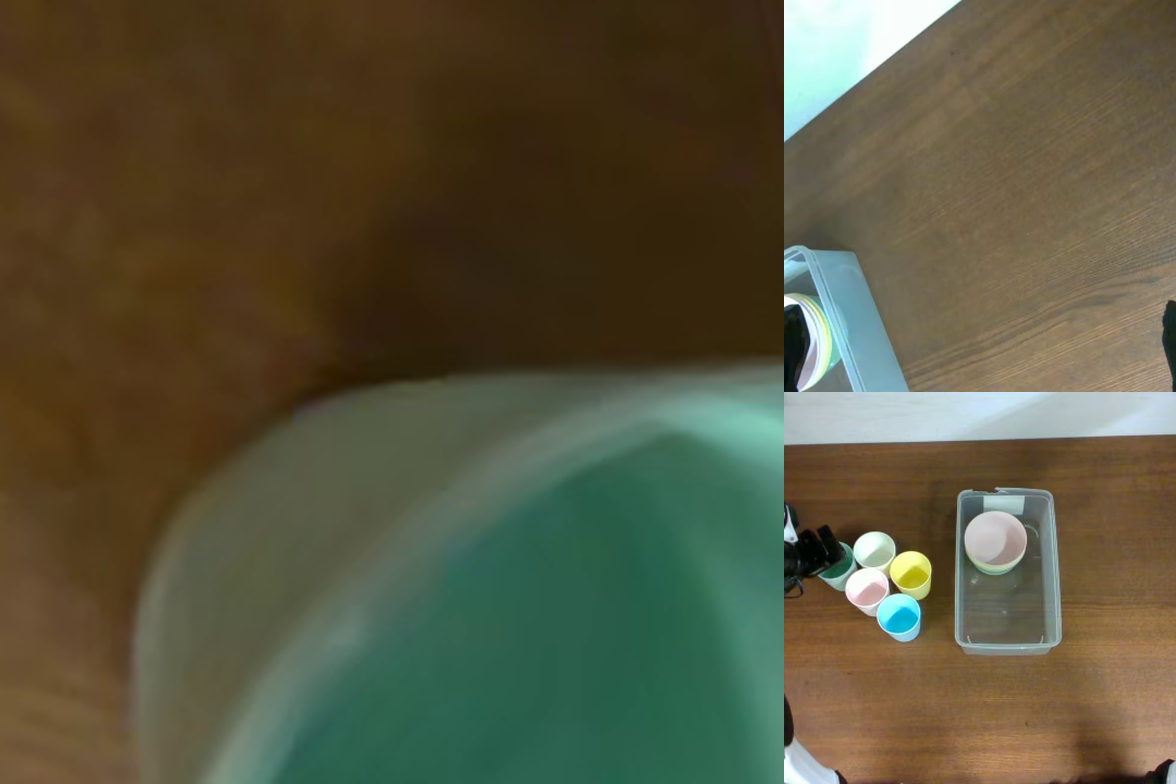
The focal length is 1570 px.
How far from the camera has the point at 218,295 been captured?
17.1cm

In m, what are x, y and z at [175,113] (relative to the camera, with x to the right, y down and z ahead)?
(-0.023, -0.029, 0.168)

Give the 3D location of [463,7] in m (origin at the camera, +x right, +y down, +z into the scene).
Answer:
(0.008, -0.043, 0.175)

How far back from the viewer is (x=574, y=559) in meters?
0.172

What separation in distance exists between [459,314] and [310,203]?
0.070ft

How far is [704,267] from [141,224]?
0.217 ft

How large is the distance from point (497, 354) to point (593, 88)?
3.2cm

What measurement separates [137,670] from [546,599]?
45 millimetres

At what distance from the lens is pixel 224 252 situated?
0.560ft

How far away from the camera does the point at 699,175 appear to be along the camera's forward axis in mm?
185

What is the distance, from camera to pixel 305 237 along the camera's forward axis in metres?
0.173

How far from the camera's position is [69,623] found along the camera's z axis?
171 millimetres

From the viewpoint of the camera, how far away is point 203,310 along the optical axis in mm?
171

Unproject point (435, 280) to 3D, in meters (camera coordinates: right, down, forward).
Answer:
(0.005, -0.012, 0.177)

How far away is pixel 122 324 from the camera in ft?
0.554

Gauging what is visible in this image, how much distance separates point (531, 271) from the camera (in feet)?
0.592
